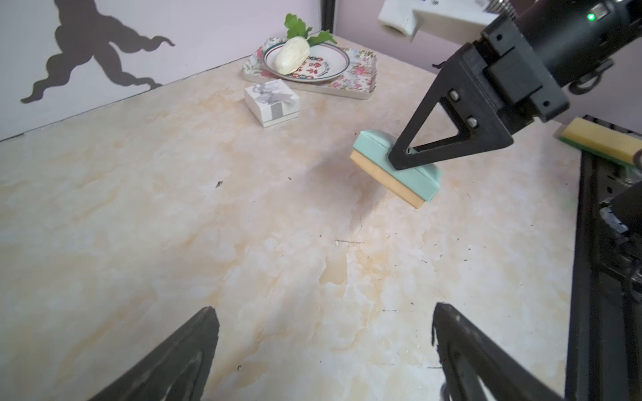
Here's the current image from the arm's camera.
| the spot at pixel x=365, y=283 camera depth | 9.6 inches |
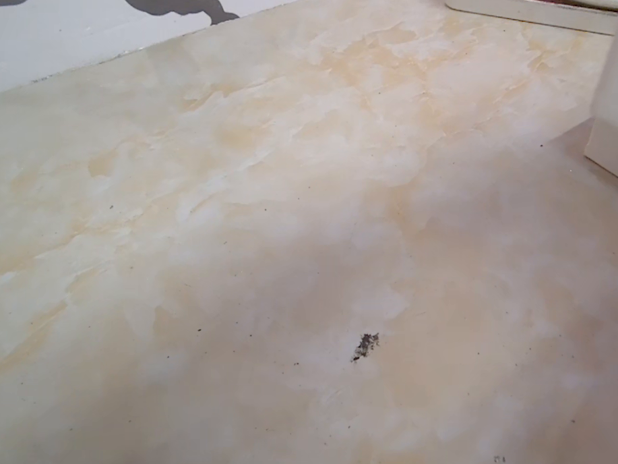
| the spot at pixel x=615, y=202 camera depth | 7.4 inches |
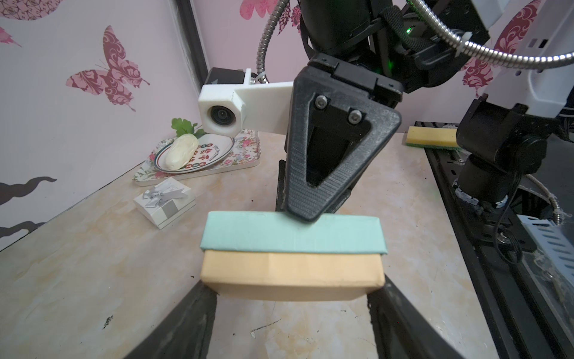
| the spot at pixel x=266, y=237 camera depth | 3.5 inches |
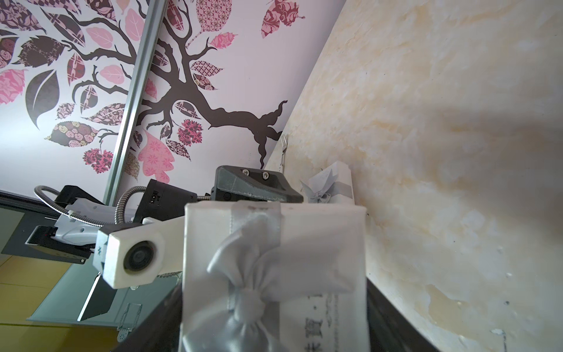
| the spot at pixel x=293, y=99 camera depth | 27.5 inches |
